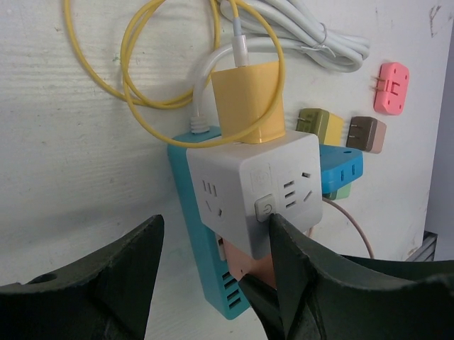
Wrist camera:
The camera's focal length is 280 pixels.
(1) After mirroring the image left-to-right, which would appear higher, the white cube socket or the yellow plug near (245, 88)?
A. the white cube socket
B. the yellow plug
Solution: B
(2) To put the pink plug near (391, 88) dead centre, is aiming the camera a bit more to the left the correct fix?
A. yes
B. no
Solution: B
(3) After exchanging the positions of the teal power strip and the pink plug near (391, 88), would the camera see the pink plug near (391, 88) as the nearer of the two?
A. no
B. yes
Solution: B
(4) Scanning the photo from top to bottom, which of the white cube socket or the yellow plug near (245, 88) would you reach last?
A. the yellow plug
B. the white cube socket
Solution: B
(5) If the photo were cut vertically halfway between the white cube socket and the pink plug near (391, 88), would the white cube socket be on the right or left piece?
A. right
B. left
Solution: B
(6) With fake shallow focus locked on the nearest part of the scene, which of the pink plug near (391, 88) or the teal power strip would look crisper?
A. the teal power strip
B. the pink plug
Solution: A
